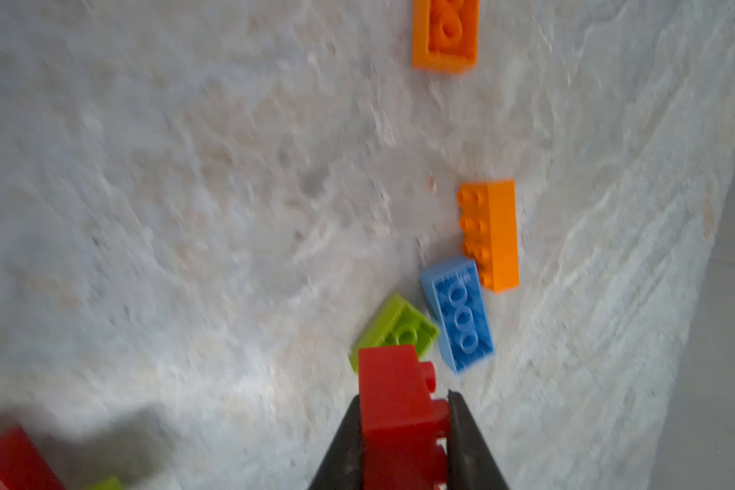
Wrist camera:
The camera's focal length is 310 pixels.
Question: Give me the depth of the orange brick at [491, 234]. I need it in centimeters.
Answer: Depth: 18.3 cm.

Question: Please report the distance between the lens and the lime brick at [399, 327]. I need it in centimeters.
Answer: Looks like 18.2 cm.

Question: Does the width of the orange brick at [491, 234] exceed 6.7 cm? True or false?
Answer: False

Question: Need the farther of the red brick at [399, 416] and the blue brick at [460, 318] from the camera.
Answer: The blue brick, I'd say.

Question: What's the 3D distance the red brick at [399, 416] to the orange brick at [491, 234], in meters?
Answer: The distance is about 0.126 m.

